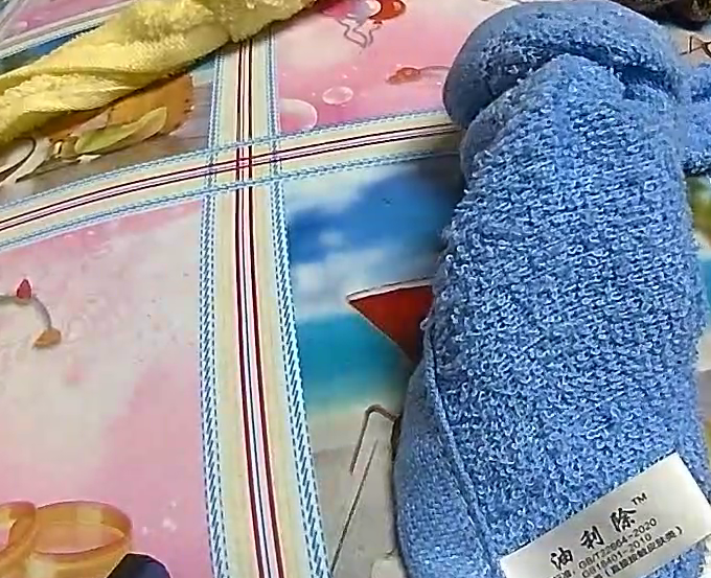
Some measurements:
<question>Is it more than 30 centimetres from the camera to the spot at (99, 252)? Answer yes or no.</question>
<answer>no</answer>
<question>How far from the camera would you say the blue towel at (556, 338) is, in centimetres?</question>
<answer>10.4 centimetres, roughly.</answer>
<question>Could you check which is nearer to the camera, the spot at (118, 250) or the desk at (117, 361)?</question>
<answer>The closer one is the desk at (117, 361).</answer>
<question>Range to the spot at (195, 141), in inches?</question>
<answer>It's 7.7 inches away.</answer>
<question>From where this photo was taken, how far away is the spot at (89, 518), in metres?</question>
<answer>It's about 0.120 metres away.</answer>
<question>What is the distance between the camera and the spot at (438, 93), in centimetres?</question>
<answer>Maybe 19.9 centimetres.</answer>
